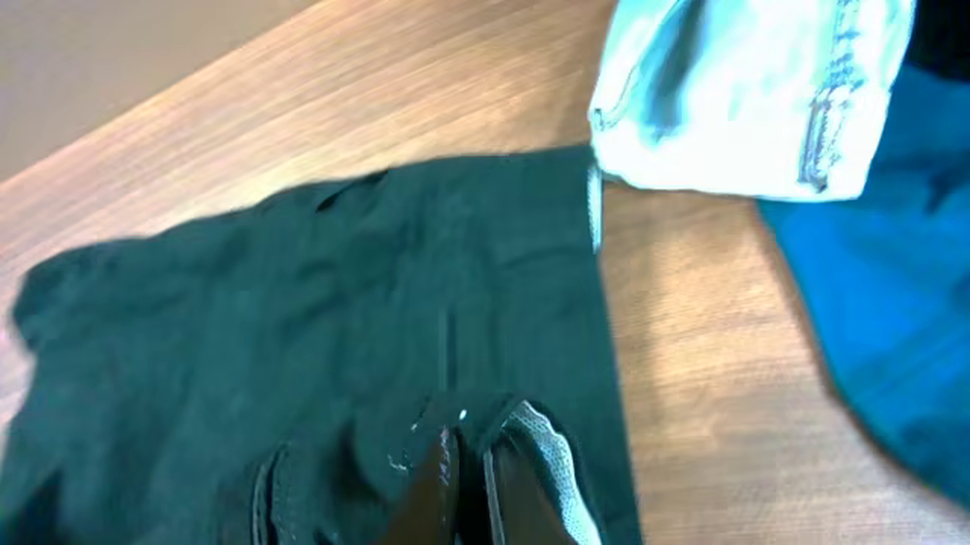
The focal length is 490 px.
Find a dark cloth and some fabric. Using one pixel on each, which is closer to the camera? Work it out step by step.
Dark cloth: pixel (267, 342), depth ≈ 31.4 cm
Fabric: pixel (746, 82), depth ≈ 22.5 cm
Depths: 22.5 < 31.4
Answer: fabric
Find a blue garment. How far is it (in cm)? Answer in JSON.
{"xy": [876, 249], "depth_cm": 20.1}
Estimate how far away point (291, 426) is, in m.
0.29
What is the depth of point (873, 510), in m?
0.19
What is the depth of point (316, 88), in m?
0.38
